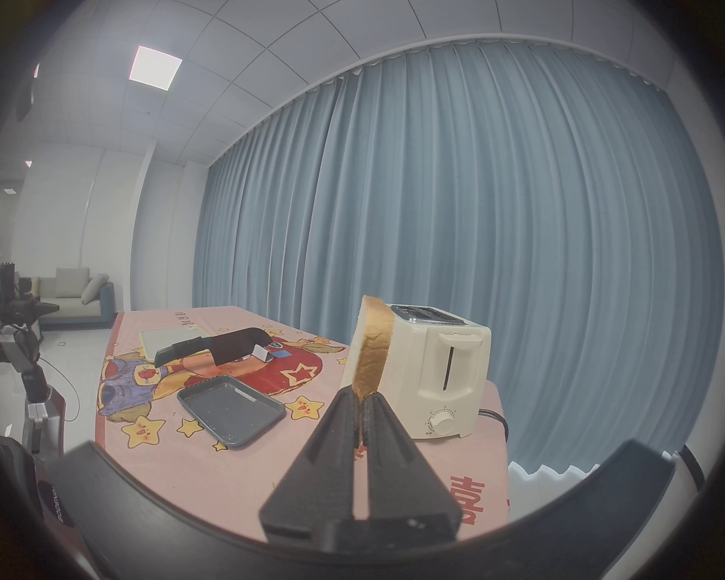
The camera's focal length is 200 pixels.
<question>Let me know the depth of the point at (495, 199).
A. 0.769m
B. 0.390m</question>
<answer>A</answer>
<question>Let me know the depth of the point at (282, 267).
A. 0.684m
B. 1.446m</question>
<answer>B</answer>
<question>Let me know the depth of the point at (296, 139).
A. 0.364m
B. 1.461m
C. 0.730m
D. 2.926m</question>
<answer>B</answer>
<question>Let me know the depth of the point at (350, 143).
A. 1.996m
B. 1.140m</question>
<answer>B</answer>
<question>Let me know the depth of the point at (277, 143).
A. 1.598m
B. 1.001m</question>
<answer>A</answer>
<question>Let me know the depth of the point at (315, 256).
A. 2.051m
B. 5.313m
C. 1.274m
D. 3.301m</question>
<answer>C</answer>
